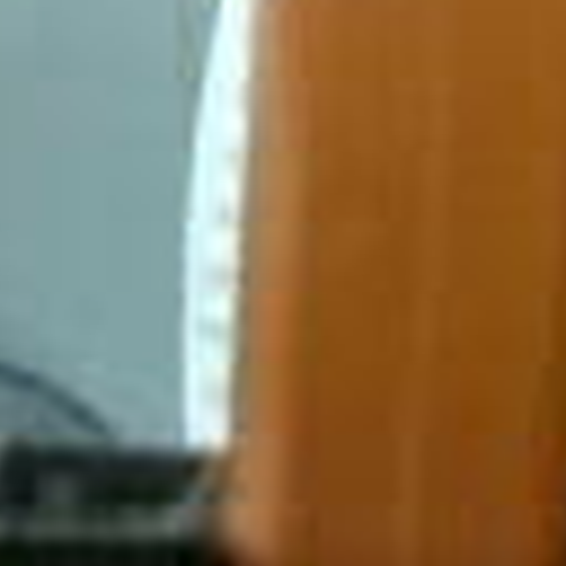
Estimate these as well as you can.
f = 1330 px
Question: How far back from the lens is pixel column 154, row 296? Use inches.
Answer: 9.8 in

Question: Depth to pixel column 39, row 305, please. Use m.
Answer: 0.283 m

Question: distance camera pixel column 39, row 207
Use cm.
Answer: 28.0 cm

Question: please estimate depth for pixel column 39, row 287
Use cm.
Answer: 28.2 cm

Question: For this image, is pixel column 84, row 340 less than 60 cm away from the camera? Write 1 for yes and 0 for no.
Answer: 1

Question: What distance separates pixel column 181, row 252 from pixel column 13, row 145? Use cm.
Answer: 6.4 cm

